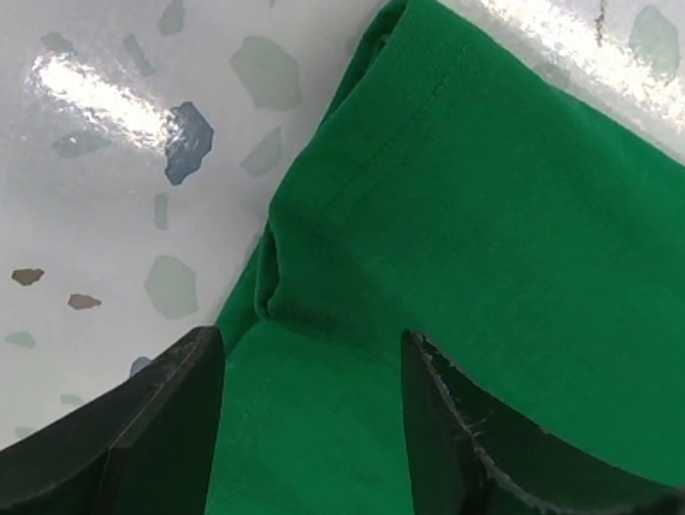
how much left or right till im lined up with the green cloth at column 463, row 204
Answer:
3.9 cm right.
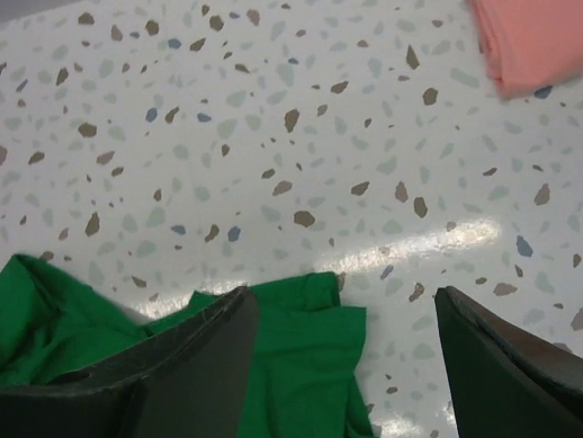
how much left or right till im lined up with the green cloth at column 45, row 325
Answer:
28.9 cm left.
